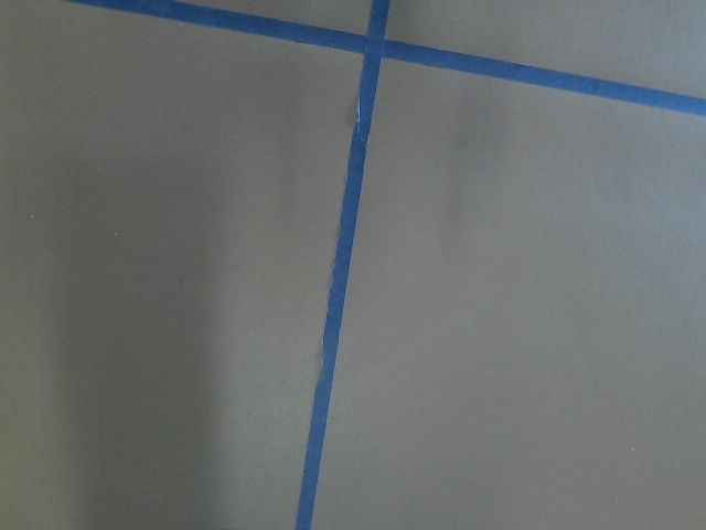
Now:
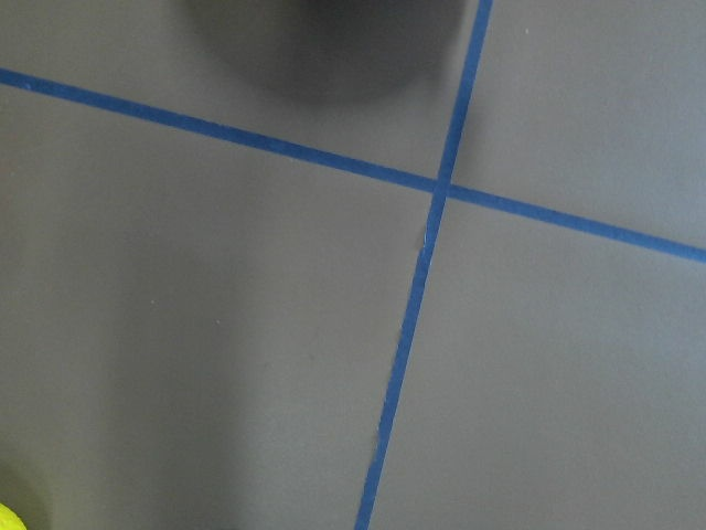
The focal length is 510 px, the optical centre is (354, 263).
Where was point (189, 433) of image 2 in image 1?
[102, 365]
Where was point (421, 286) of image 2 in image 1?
[360, 171]
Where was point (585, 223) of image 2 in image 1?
[556, 77]
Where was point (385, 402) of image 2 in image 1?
[329, 312]
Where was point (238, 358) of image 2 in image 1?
[148, 274]
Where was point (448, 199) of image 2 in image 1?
[383, 59]
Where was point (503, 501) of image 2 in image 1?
[476, 413]
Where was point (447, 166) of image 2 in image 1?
[378, 16]
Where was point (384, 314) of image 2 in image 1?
[317, 208]
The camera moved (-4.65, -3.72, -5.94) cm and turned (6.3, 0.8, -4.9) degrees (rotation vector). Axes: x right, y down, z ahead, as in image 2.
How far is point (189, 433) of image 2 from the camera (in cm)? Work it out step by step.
Match in image 1: (102, 365)
Lens distortion: small
With the camera's turn undone = (102, 365) rotated by (-6.3, -0.8, 4.9) degrees = (76, 402)
Disparity in x = 76 - 189 = -113 px
Pixels from centre = 76 - 354 = -278 px
Depth = (focal length × move right - pixels from centre × move ahead) / disparity = (510 × (-4.65) - (-278) × (-5.94)) / (-113) = (-2371.5 - 1651.32) / (-113) = -4022.82 / (-113) = 35.6 cm
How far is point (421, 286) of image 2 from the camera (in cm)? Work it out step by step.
Match in image 1: (360, 171)
Lens distortion: small
With the camera's turn undone = (360, 171) rotated by (-6.3, -0.8, 4.9) degrees = (358, 228)
Disparity in x = 358 - 421 = -63 px
Pixels from centre = 358 - 354 = 4 px
Depth = (focal length × move right - pixels from centre × move ahead) / disparity = (510 × (-4.65) - 4 × (-5.94)) / (-63) = (-2371.5 - (-23.76)) / (-63) = -2347.74 / (-63) = 37.3 cm
